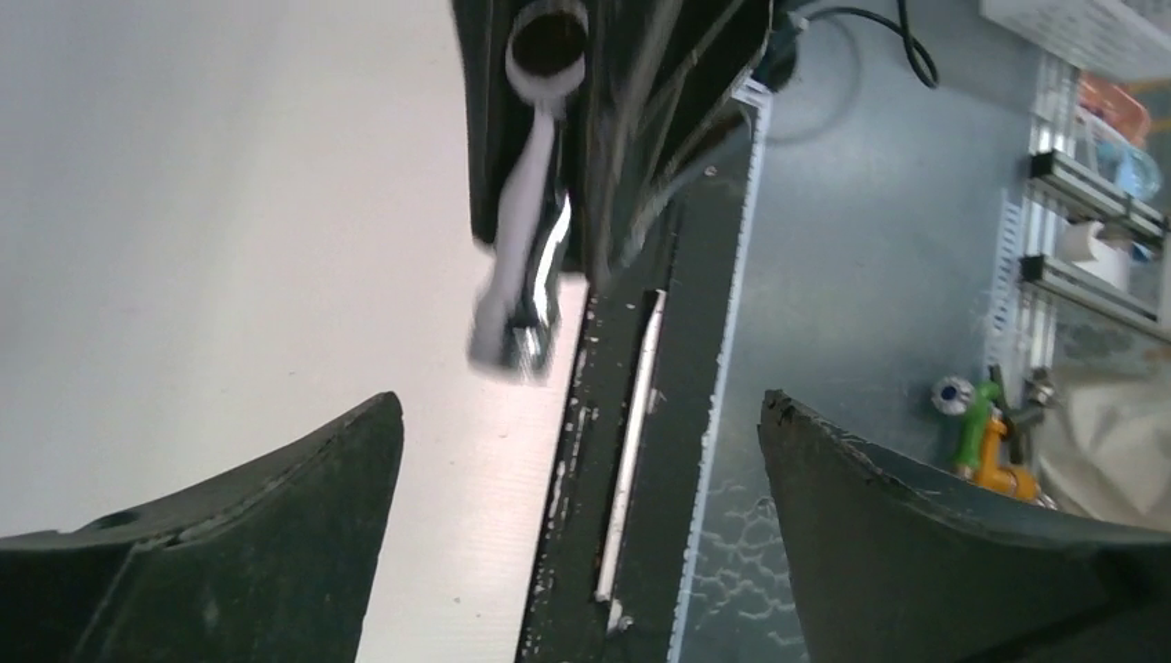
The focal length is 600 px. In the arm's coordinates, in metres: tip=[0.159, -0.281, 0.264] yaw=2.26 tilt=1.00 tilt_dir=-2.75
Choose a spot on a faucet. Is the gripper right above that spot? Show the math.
Faucet: pixel (529, 264)
Going straight down, the gripper lands at: (423, 382)
Error right in the picture ≈ -0.019 m (measured parallel to the ground, though from here the point appears right of the landing spot)
Error up in the picture ≈ 0.032 m
Picture right, in the arm's axes = (cos(yaw), sin(yaw)) = (cos(2.26), sin(2.26)) = (-0.636, 0.772)
Picture up, in the arm's axes = (-sin(yaw), cos(yaw)) = (-0.772, -0.636)
Move = error right × picture right + error up × picture up = -0.019 × (-0.636, 0.772) + 0.032 × (-0.772, -0.636) = (-0.013, -0.035) m
New position = tip + move = (0.159, -0.281) + (-0.013, -0.035) = (0.146, -0.316) m
Length of the move = √((-0.013)² + (-0.035)²) = 0.037 m
Lined up (within 0.02 m)? 0.037 ≥ 0.02, so no
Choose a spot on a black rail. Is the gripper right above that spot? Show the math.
Black rail: pixel (649, 416)
Going straight down, the gripper lands at: (423, 382)
Error right in the picture ≈ 0.165 m
Error up in the picture ≈ -0.029 m
Picture right, in the arm's axes = (cos(yaw), sin(yaw)) = (cos(2.26), sin(2.26)) = (-0.636, 0.772)
Picture up, in the arm's axes = (-sin(yaw), cos(yaw)) = (-0.772, -0.636)
Move = error right × picture right + error up × picture up = 0.165 × (-0.636, 0.772) + (-0.029) × (-0.772, -0.636) = (-0.083, 0.146) m
New position = tip + move = (0.159, -0.281) + (-0.083, 0.146) = (0.076, -0.135) m
Length of the move = √((-0.083)² + 0.146²) = 0.168 m
Lined up (within 0.02 m)? 0.168 ≥ 0.02, so no
